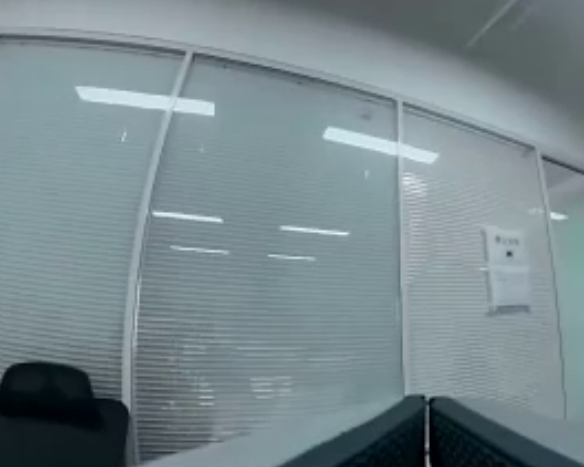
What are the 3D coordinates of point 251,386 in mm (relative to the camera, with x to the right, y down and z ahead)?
(-179, 572, 1267)

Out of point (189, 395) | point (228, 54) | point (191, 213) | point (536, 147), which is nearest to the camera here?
point (189, 395)

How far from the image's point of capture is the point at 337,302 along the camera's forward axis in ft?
4.571

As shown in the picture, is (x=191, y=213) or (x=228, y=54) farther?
(x=228, y=54)

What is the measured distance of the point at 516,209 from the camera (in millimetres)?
1684

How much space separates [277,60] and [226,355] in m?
1.358

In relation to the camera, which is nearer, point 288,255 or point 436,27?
point 288,255

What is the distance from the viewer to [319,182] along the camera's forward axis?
1.521 meters

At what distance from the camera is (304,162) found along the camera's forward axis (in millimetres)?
1534

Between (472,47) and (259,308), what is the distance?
2228mm

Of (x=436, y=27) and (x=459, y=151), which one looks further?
(x=436, y=27)

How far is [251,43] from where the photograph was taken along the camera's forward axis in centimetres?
164.7

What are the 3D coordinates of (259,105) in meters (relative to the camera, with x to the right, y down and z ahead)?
(-0.169, -0.588, 1.572)

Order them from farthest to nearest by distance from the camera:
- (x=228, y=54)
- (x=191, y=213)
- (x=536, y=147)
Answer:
(x=536, y=147) > (x=228, y=54) > (x=191, y=213)

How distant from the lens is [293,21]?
173.5cm

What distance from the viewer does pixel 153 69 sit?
152.8 centimetres

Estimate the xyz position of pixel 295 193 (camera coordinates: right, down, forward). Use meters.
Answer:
(0.011, -0.172, 1.490)

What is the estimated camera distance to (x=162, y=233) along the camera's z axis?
4.485ft

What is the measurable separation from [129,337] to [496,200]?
191.0cm

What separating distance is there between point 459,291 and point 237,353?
105.0 cm

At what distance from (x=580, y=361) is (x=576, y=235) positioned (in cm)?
90.6

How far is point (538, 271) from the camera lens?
5.239 ft

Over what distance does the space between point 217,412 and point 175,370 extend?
0.215 metres
